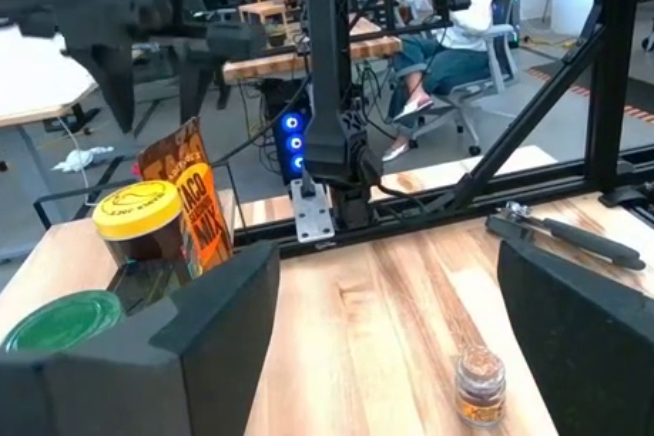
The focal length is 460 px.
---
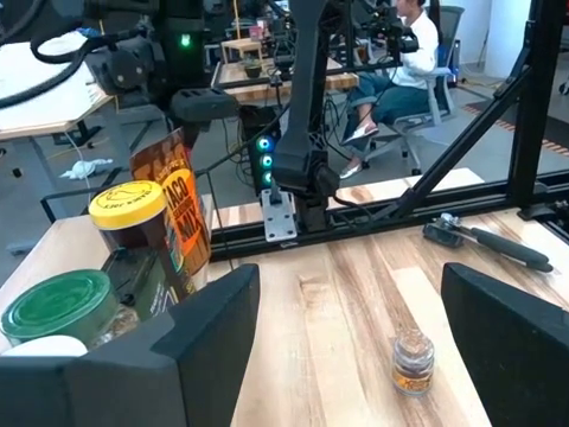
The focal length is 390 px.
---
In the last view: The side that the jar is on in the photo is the right.
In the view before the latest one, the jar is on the right.
